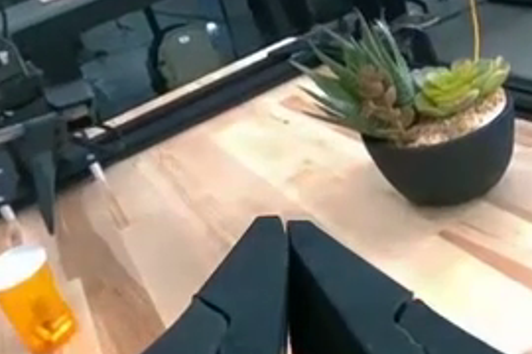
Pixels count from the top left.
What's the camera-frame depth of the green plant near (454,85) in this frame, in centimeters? 41.5
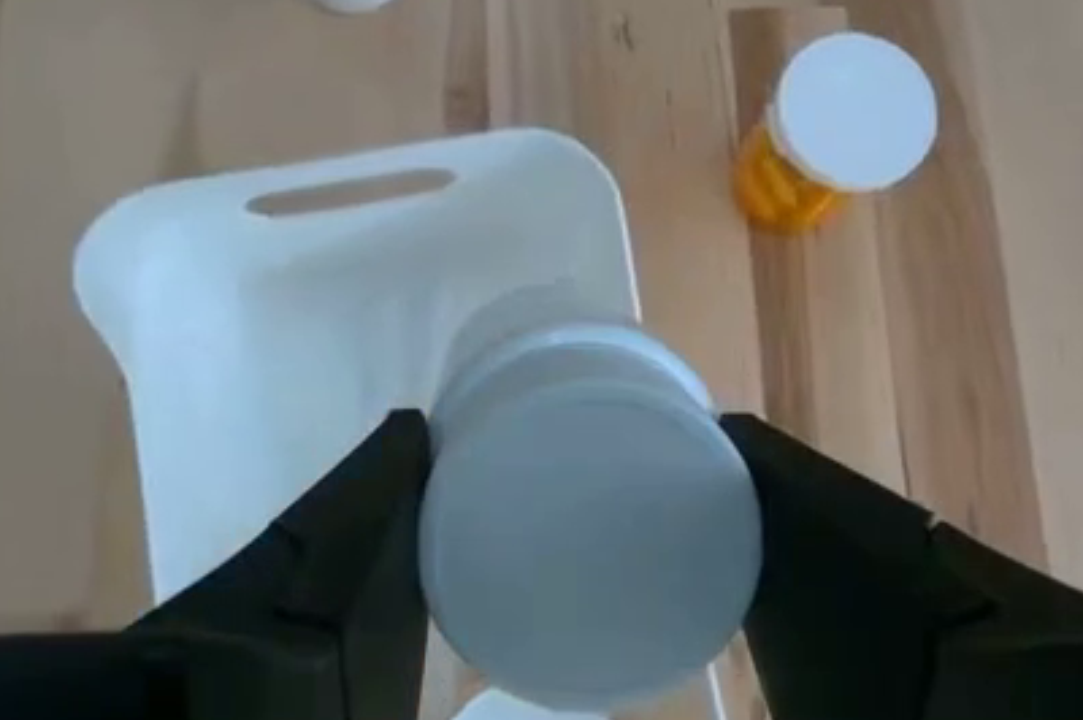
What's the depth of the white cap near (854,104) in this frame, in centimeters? 24.3
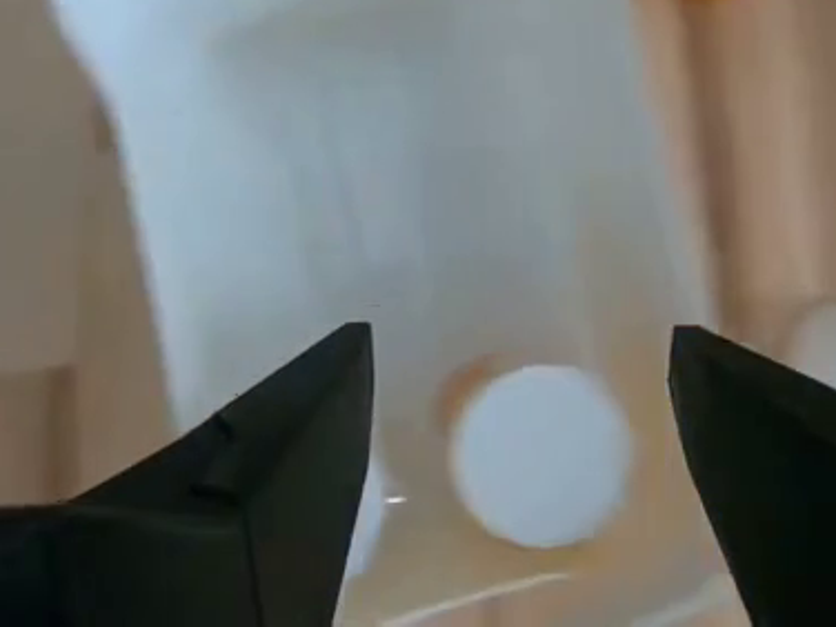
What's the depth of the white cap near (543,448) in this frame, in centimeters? 17.2
